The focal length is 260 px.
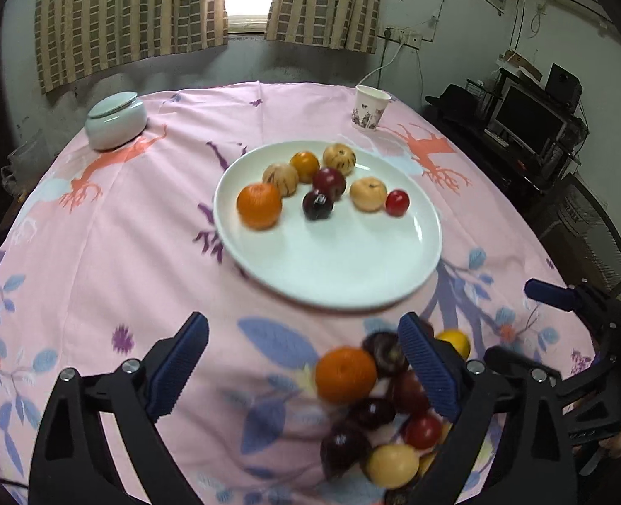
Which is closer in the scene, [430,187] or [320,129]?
[430,187]

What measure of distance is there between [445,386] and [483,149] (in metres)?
1.188

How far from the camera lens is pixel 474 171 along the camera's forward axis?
1.353 feet

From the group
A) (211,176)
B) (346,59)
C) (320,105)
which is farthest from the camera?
(346,59)

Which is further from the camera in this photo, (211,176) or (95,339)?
(211,176)

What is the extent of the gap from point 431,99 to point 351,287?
1.324 metres

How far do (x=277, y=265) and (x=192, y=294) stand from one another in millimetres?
84

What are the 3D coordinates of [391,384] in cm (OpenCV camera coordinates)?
(6.7, 10.8, 18.1)

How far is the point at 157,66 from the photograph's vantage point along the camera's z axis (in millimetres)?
717

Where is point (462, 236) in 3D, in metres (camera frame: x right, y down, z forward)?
(0.209, -0.021, 0.306)

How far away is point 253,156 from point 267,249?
5.28 inches

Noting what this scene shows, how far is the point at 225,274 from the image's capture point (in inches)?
9.04

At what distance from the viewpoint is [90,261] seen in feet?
0.673

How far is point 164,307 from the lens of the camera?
0.199 m

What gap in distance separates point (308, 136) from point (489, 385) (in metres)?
0.444

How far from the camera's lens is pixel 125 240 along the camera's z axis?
233 mm

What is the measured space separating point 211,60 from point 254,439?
1201mm

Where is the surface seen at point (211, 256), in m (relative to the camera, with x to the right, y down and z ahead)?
(-0.098, 0.005, 0.240)

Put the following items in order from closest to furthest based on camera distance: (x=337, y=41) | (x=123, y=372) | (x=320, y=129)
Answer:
(x=123, y=372)
(x=320, y=129)
(x=337, y=41)

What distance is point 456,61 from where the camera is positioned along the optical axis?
37.13 inches

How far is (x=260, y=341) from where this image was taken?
19.8 centimetres

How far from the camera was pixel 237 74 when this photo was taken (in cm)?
87.7

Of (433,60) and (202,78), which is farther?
(433,60)
